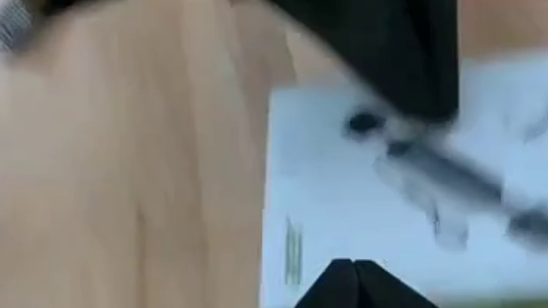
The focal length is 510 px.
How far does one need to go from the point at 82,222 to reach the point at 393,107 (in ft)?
0.414

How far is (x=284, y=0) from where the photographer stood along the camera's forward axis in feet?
0.527

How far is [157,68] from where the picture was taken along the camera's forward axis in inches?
9.44

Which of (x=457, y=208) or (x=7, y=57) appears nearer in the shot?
(x=457, y=208)

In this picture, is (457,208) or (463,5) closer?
(457,208)

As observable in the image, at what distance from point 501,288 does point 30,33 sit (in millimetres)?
260

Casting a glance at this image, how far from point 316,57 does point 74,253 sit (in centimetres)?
12.4

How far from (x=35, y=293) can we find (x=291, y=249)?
100 mm

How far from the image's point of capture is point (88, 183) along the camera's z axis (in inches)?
8.31

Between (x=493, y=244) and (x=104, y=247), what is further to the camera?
(x=104, y=247)

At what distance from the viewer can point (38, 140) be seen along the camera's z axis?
233 mm

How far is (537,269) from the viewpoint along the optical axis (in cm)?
13.2

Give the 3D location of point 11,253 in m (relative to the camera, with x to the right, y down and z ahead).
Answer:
(-0.102, 0.039, 0.201)

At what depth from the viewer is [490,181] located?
0.491 feet

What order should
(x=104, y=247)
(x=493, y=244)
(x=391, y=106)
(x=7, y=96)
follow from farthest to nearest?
(x=7, y=96)
(x=104, y=247)
(x=391, y=106)
(x=493, y=244)

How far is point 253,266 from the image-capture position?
0.559 feet

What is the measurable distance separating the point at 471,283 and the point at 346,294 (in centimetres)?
6.7

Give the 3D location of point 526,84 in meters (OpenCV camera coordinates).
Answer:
(0.086, -0.024, 0.169)

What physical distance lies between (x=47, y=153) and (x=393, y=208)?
0.154 metres

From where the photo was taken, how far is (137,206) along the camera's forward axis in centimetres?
19.8

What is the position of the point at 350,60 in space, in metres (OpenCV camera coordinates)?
(0.024, -0.028, 0.158)

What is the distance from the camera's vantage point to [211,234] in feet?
0.598

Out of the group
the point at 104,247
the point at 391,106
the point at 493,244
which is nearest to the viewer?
the point at 493,244
